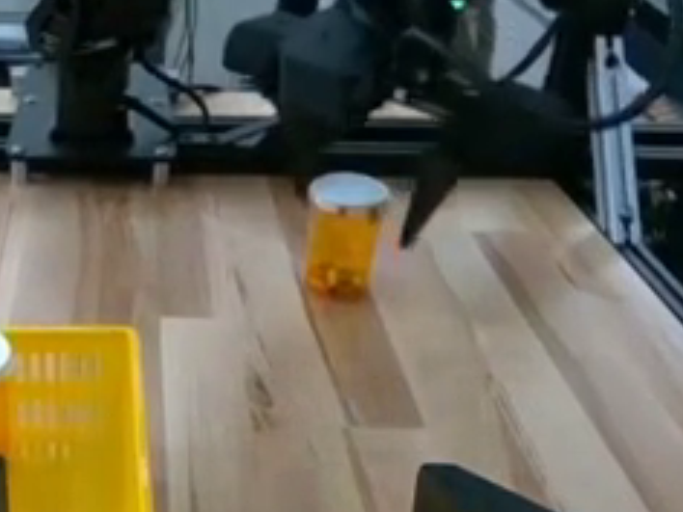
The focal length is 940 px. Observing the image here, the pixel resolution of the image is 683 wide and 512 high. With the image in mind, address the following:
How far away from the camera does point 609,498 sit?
0.463 metres

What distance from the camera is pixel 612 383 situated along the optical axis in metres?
0.548

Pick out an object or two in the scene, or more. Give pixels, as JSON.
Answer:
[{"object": "basket", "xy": [21, 472]}]

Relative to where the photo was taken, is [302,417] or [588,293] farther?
[588,293]

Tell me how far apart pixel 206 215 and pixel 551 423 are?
11.14 inches

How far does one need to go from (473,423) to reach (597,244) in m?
0.247

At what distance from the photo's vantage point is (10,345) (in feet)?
1.265

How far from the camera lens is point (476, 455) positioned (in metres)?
0.476

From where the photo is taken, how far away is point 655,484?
476 millimetres

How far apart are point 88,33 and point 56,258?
6.74 inches

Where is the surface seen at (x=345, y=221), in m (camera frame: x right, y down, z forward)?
(0.000, -0.020, 0.572)

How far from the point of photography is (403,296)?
0.604 metres

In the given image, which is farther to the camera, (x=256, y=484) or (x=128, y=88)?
(x=128, y=88)

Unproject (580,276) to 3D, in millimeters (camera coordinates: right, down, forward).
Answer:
(149, 15, 654)

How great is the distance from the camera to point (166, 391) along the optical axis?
0.485 metres

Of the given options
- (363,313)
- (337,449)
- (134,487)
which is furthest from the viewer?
(363,313)

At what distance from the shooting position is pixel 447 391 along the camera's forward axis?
1.709ft

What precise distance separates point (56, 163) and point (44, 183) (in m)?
0.017
